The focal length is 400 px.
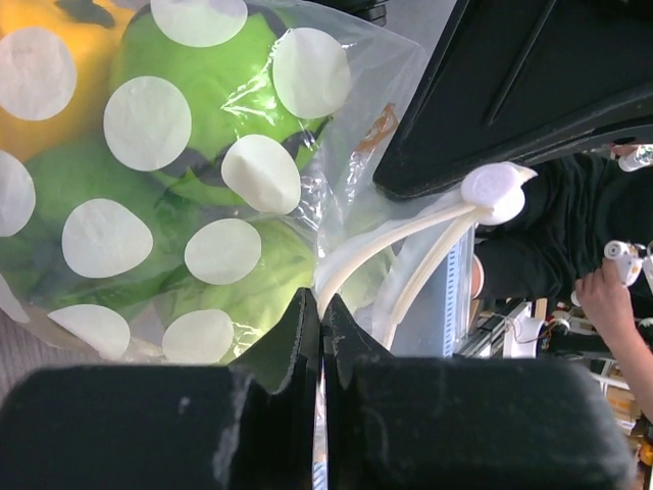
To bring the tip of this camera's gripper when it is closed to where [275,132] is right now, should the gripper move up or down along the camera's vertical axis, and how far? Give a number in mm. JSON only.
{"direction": "up", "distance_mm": 60}

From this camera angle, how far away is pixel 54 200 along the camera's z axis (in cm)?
13.4

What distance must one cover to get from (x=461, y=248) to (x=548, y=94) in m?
0.667

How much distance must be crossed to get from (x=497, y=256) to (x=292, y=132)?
0.849m

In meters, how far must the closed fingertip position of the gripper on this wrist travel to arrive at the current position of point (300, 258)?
0.019

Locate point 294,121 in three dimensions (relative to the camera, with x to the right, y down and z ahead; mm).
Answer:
(-12, -46, 148)

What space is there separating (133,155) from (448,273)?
2.149ft

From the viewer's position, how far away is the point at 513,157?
0.389 feet

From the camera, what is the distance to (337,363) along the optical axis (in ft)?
0.258

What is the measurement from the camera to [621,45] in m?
0.111

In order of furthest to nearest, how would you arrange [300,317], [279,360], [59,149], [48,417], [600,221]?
[600,221] → [59,149] → [300,317] → [279,360] → [48,417]

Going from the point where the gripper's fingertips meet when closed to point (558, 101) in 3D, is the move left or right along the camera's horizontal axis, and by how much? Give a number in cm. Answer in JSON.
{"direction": "right", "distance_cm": 7.0}

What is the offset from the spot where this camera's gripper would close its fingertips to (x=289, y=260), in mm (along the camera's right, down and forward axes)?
(-12, -13, 11)

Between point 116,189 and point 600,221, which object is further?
point 600,221

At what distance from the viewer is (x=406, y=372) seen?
3.4 cm

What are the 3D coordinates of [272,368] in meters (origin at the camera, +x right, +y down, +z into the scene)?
(-0.010, 0.023, 0.076)

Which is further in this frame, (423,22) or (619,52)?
(423,22)

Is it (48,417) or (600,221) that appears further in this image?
(600,221)

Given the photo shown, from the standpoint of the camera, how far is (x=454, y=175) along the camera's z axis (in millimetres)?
121

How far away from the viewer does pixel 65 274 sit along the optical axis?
0.140 metres

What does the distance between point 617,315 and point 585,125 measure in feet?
2.847

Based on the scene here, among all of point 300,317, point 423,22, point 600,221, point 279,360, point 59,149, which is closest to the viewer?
point 279,360

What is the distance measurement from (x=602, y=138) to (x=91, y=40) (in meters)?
0.164

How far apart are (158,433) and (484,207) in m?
0.101

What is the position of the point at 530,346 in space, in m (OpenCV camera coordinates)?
(0.481, 0.236, 0.945)

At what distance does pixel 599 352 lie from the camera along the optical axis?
880 mm

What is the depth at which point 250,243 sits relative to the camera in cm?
15.5
